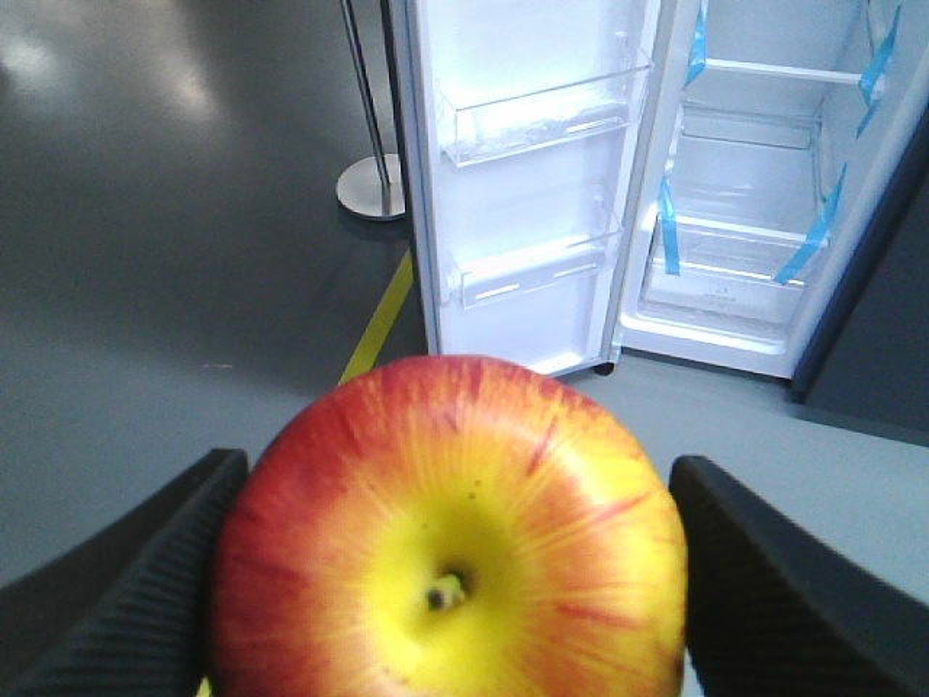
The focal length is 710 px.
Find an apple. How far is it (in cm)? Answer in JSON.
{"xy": [453, 529], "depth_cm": 9.7}
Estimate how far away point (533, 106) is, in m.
0.940
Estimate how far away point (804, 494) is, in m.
1.318
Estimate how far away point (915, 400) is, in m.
1.309
